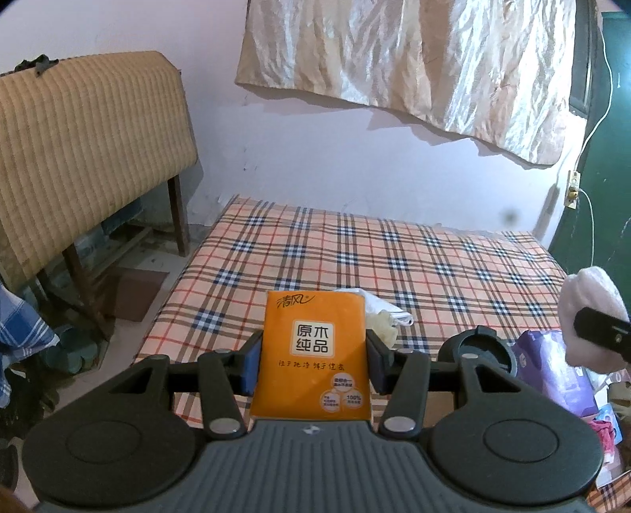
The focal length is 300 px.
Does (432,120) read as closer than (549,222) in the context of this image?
Yes

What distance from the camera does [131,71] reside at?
60.1 centimetres

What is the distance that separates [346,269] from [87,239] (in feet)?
4.341

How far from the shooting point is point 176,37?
817mm

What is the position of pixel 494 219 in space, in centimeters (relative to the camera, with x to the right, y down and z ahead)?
(77.0, -16.8, 110.9)

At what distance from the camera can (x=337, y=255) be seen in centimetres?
56.2

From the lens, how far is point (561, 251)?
3.311ft

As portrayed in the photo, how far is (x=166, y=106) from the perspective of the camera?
75.5 cm

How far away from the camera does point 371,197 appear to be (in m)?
1.136

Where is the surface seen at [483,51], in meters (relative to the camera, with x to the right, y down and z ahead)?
(0.594, -0.738, 0.742)

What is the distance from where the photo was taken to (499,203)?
1.068 m

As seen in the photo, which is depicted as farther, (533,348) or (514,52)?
(514,52)

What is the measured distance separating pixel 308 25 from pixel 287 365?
1023mm

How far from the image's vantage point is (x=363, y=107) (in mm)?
951

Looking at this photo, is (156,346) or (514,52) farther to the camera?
(514,52)

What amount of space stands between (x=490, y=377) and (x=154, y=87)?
0.977 meters

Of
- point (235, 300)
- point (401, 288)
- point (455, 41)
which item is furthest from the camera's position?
point (455, 41)

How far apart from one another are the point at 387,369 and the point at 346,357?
1.12 inches

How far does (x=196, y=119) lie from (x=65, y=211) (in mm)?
684

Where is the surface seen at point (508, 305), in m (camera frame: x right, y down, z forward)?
(0.377, 0.091, 0.485)

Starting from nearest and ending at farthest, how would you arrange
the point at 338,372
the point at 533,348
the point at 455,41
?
the point at 338,372 → the point at 533,348 → the point at 455,41

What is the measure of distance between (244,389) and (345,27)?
1.073 m

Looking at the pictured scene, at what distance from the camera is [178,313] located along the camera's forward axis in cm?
39.2
